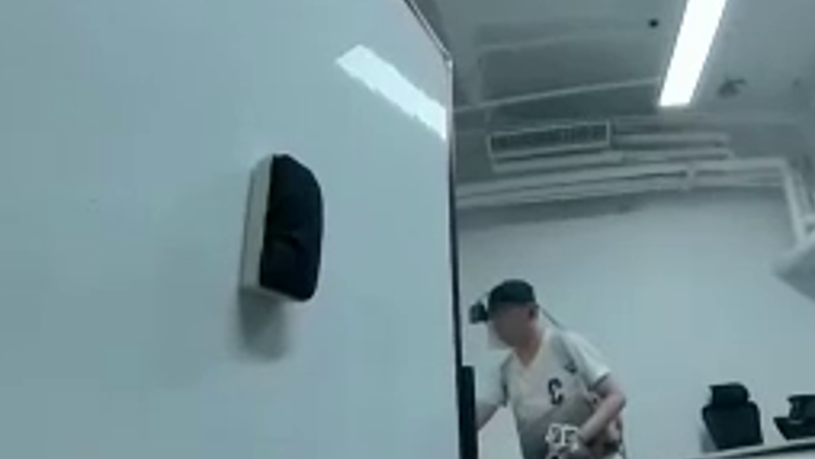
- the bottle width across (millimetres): not in frame
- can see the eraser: 1
